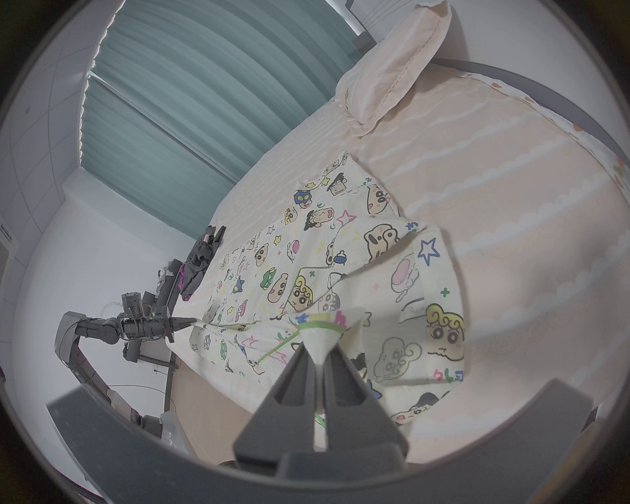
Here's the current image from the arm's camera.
Depth estimate for pixel <256, 287>, please. Answer in inches. Roughly is fine.
Answer: 13 inches
Can you tell if pixel <470, 225> is closer to the camera than pixel <305, 185>?
Answer: Yes
Pixel <205, 205> — depth in inches? Roughly is fine.
Answer: 76 inches
is the camera less than 100 inches away from pixel <194, 186>
Answer: Yes
Need depth of pixel <277, 106> from the camera. Answer in inches. Roughly is fine.
Answer: 44 inches
Can you tell how far pixel <255, 103> is from the camera in inches? Roughly is fine.
Answer: 43 inches
